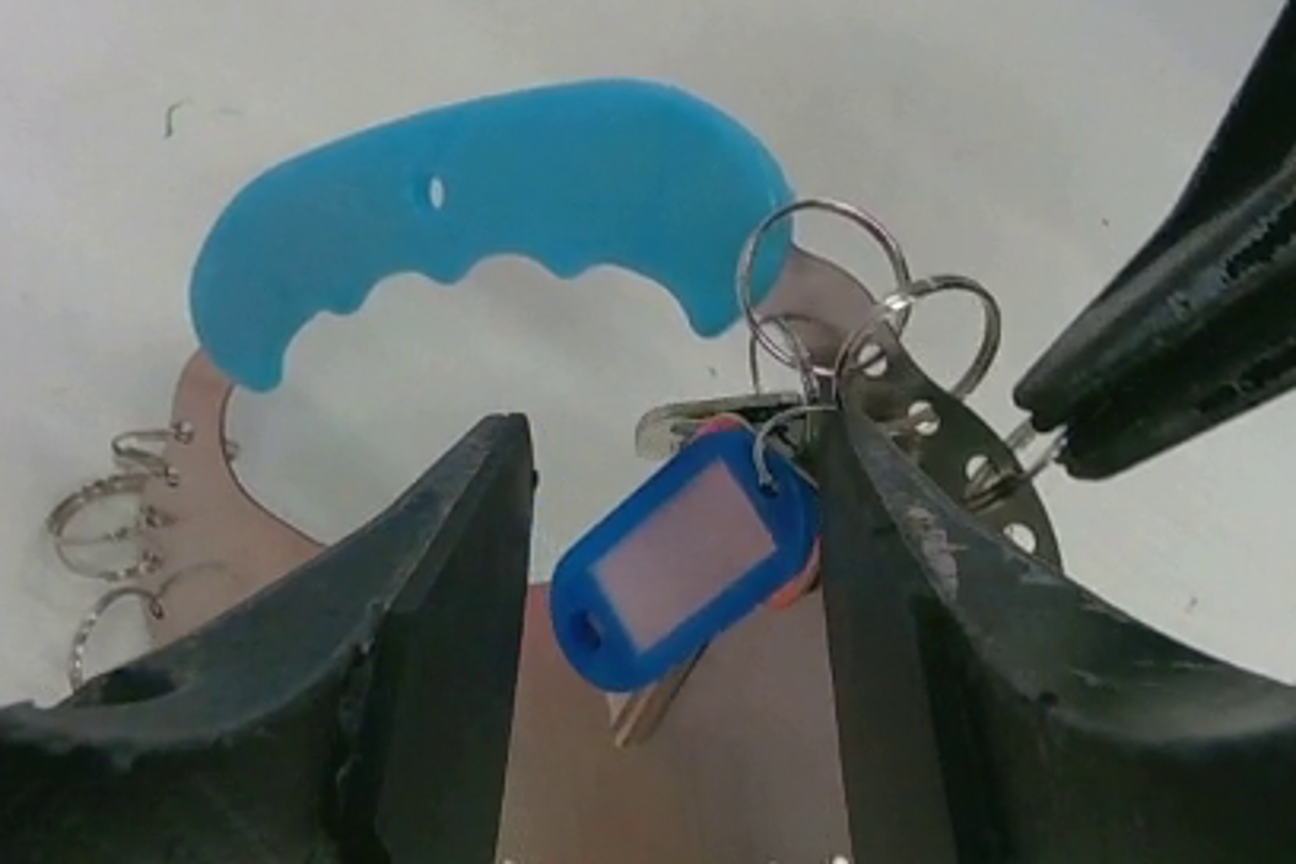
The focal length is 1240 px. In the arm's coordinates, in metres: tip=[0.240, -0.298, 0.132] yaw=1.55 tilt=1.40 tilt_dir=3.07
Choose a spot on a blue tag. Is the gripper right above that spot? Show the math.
Blue tag: pixel (687, 567)
Going straight down, the gripper lands at: (535, 655)
Error right in the picture ≈ 0.006 m
Error up in the picture ≈ -0.012 m (as if seen from straight overhead; perspective puts the point's pixel above the landing spot)
Picture right, in the arm's axes = (cos(yaw), sin(yaw)) = (cos(1.55), sin(1.55)) = (0.021, 1.000)
Picture up, in the arm's axes = (-sin(yaw), cos(yaw)) = (-1.000, 0.021)
Move = error right × picture right + error up × picture up = 0.006 × (0.021, 1.000) + (-0.012) × (-1.000, 0.021) = (0.012, 0.006) m
Goal = tip + move = (0.240, -0.298) + (0.012, 0.006) = (0.252, -0.292) m
Distance to move = √(0.012² + 0.006²) = 0.013 m
Lined up (within 0.02 m)? 0.013 < 0.02, so yes
